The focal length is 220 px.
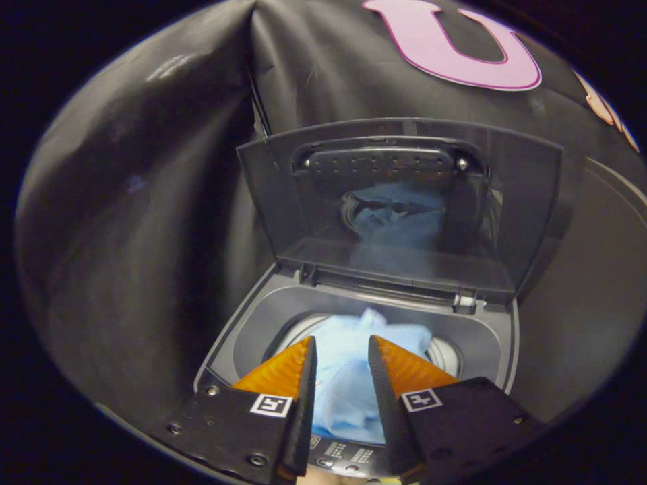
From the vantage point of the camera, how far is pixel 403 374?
0.274 feet

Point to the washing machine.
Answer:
(499,337)

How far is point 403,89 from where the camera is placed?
255mm

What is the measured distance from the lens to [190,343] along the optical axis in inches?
12.43

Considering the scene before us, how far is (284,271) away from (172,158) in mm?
299

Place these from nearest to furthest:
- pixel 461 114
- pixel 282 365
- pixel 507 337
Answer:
pixel 282 365, pixel 507 337, pixel 461 114

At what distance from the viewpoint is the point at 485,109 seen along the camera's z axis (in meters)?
0.207

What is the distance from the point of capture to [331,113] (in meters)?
0.341

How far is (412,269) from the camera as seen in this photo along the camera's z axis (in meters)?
0.255

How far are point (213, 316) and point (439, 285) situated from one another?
0.400 meters

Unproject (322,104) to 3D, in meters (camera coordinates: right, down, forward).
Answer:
(-0.009, -0.293, 0.334)

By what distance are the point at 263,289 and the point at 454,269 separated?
0.264 m

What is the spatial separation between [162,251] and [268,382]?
33.2 centimetres

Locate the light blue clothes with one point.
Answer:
(351, 370)

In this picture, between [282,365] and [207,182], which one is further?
[207,182]

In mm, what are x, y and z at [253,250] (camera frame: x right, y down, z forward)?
(-155, 20, 467)

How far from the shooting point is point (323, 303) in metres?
0.287

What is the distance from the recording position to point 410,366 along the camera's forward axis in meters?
0.090

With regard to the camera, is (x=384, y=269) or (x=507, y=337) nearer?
(x=507, y=337)
